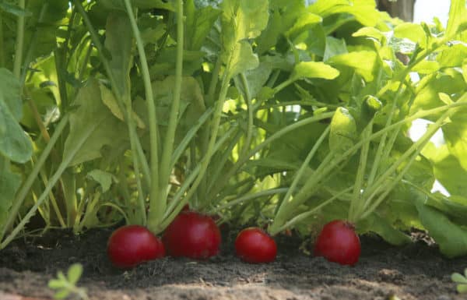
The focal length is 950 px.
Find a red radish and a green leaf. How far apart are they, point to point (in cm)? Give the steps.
Red radish: at (133, 246), depth ≈ 52.0 cm
Green leaf: at (93, 125), depth ≈ 55.7 cm
Difference across the image ≈ 7.3 cm
Depth difference = 55.7 - 52.0 = 3.7 cm
Total distance = sqrt(difference across the image^2 + depth difference^2) = sqrt(7.3^2 + 3.7^2) = 8.2 cm
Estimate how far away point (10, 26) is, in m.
0.583
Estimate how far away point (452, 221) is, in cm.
61.8
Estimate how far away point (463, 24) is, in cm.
55.3
